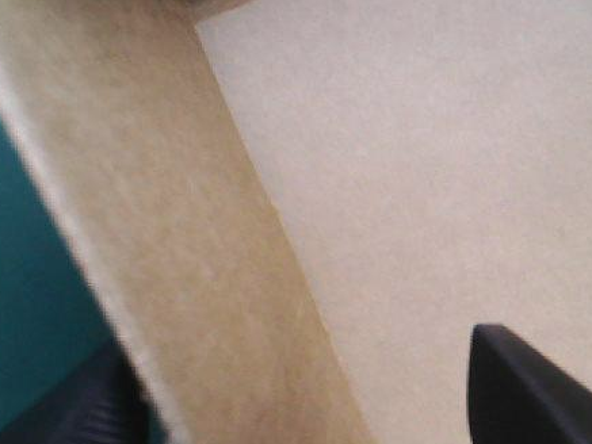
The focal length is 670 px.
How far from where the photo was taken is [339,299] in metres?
0.20

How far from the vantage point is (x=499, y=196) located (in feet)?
0.67

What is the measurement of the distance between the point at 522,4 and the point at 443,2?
0.02 m

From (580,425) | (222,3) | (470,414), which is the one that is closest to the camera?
(580,425)

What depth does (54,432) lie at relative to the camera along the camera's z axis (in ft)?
0.28

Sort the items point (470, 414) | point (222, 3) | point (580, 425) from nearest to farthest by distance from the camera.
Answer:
point (580, 425) → point (470, 414) → point (222, 3)

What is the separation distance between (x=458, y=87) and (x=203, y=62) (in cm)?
7.5

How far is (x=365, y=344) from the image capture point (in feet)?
0.68

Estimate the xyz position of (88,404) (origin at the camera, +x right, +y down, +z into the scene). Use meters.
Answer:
(-0.028, 0.025, 0.092)

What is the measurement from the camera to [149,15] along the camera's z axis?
15.1cm

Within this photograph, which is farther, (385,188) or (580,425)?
(385,188)

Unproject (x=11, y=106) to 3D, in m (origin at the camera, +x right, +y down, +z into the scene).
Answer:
(-0.035, -0.014, 0.083)

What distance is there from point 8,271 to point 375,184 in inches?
4.36

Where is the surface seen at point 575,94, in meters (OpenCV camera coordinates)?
(0.084, -0.038, 0.201)

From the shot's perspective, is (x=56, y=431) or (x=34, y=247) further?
(x=34, y=247)

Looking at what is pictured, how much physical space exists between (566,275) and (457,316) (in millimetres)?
36

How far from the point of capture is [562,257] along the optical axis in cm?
20.8

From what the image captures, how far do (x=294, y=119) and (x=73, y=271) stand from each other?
79mm

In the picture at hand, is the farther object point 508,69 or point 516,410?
point 508,69

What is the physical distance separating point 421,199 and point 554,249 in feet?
0.15

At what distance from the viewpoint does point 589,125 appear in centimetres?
20.2

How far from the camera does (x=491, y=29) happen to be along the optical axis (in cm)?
19.6

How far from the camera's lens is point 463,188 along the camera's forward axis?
0.665ft
